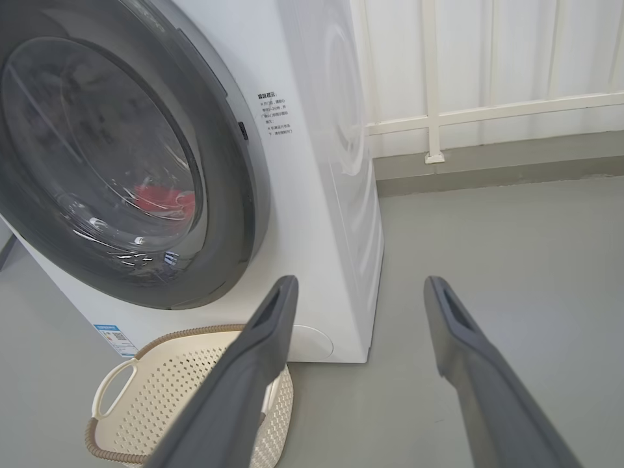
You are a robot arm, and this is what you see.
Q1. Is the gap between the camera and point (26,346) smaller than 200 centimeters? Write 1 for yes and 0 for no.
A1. 1

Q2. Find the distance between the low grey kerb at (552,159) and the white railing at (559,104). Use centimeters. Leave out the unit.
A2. 17.2

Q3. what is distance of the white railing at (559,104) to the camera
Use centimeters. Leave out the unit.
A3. 87.1

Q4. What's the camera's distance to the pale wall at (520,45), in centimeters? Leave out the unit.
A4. 85.3

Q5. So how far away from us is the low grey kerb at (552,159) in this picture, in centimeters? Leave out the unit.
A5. 87.1

